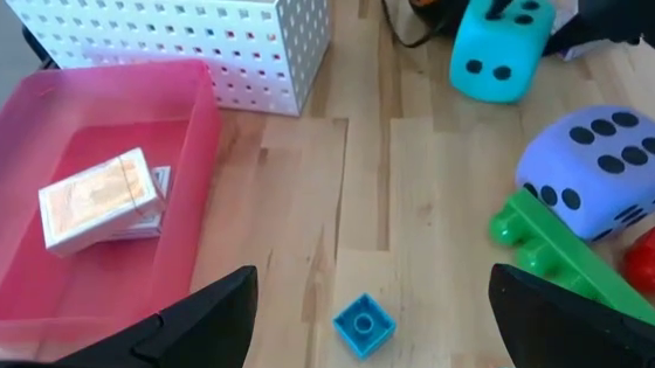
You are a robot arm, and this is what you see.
[request] Euclidean distance, fingertips → the small blue brick near [363, 324]? I need it in m. Use a full sentence.
[reply] The gap from the gripper tips to the small blue brick near [363, 324] is around 0.170 m.
